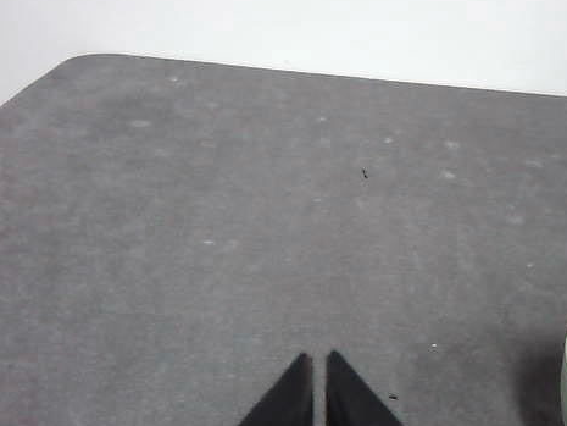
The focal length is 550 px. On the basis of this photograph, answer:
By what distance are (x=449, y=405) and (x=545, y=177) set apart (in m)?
0.307

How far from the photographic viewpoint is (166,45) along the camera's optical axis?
699 mm

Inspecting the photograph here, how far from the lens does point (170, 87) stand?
24.59 inches

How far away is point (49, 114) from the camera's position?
53.6 cm

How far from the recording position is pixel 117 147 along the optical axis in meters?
0.485

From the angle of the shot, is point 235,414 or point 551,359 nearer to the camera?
point 235,414

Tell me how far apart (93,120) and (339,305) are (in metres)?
0.327

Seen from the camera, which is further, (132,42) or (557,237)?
(132,42)

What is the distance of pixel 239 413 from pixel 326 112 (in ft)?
1.319

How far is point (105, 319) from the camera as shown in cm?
30.1

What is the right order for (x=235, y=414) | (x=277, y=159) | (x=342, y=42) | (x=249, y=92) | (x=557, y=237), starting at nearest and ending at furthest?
(x=235, y=414) < (x=557, y=237) < (x=277, y=159) < (x=249, y=92) < (x=342, y=42)

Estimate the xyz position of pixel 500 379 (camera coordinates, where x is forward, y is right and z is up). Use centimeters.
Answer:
(27.9, 11.3, -8.6)

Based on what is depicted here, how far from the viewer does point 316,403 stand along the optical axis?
0.259 m

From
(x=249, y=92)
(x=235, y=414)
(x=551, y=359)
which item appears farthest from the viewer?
(x=249, y=92)

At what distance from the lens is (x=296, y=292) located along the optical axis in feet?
1.083

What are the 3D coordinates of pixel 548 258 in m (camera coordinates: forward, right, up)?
(0.378, 0.186, -0.032)

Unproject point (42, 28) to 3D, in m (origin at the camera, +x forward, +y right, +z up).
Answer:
(0.695, -0.287, 0.219)

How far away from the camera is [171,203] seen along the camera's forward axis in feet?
1.348

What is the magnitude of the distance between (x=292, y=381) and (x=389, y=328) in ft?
0.696

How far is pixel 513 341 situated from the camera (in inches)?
11.97

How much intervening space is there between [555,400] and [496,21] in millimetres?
524

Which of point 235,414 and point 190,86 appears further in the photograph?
point 190,86

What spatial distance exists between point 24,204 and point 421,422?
30.0 cm
